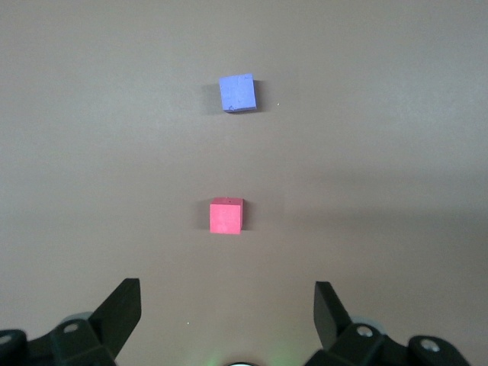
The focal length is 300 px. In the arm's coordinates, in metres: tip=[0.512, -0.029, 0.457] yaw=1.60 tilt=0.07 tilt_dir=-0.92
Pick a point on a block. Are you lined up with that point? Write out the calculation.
Block: pixel (238, 97)
Where the gripper would land: (254, 187)
Error right in the image: about -0.024 m
Error up in the image: about 0.174 m
Image right, in the arm's axes = (cos(yaw), sin(yaw)) = (cos(1.60), sin(1.60)) = (-0.029, 1.000)
Image up, in the arm's axes = (-sin(yaw), cos(yaw)) = (-1.000, -0.029)
Move = error right * image right + error up * image up = -0.024 * (-0.029, 1.000) + 0.174 * (-1.000, -0.029) = (-0.173, -0.029) m
Goal = tip + move = (0.512, -0.029) + (-0.173, -0.029) = (0.339, -0.058) m
Distance to move = sqrt((-0.173)^2 + (-0.029)^2) = 0.175 m
Lined up (within 0.02 m)? 0.175 >= 0.02, so no
